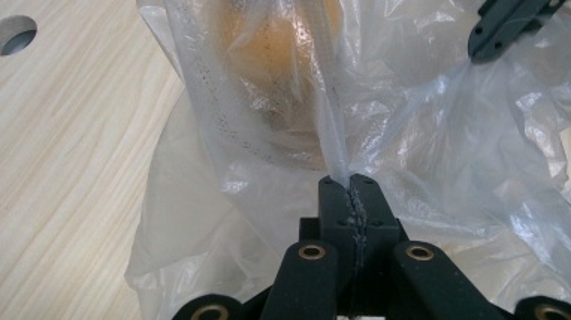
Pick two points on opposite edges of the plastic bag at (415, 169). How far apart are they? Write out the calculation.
True size ≈ 31.4 cm
Opposite edges: (152, 162), (563, 173)
Size in the image = √((563 - 152)² + (173 - 162)²) = 411 px
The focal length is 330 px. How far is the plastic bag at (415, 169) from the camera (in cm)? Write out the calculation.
Distance from the camera = focal length · true size / size in the image = 330 · 31.4 / 411 = 25.2 cm
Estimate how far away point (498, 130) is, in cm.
24.6
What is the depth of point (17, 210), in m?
0.247
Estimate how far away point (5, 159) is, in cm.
26.3
